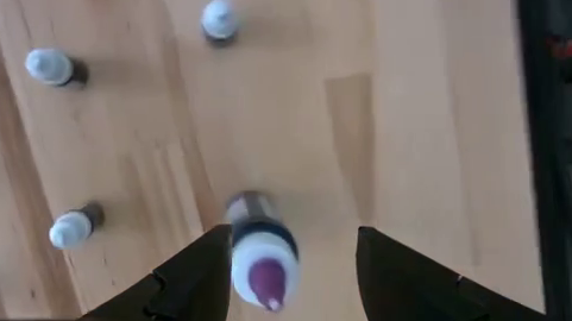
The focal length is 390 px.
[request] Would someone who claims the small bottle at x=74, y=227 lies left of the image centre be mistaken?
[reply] no
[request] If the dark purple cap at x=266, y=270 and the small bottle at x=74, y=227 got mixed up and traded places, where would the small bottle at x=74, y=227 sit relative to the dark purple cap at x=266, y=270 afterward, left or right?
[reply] right
